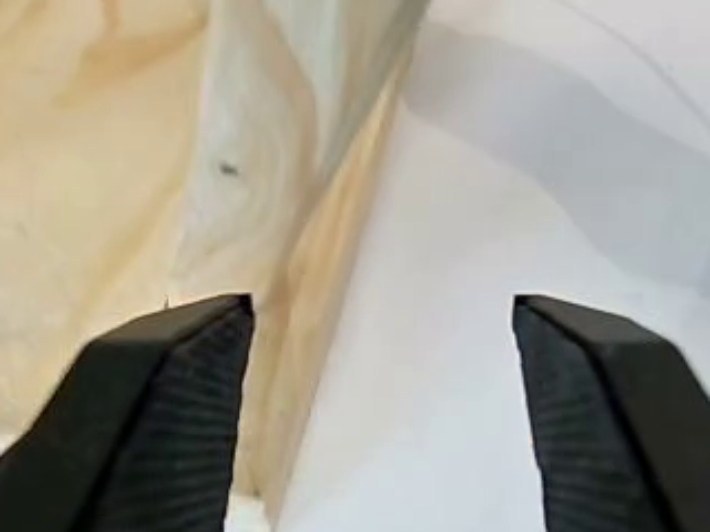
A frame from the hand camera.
The point at (145, 442) sits 6.5 cm from the camera.
The point at (484, 293) lies at roughly 18.6 cm from the camera.
The distance between the camera and the point at (234, 338) comes out to 9.4 cm.
The actual distance between the point at (234, 338) and the point at (167, 149) is close to 12.1 cm.
Looking at the point at (154, 9) and the point at (340, 307), the camera sits closer to the point at (340, 307).
The distance from the point at (484, 293) to the point at (340, 307) is 4.1 cm.
The camera sees the point at (167, 149) at a depth of 20.0 cm.
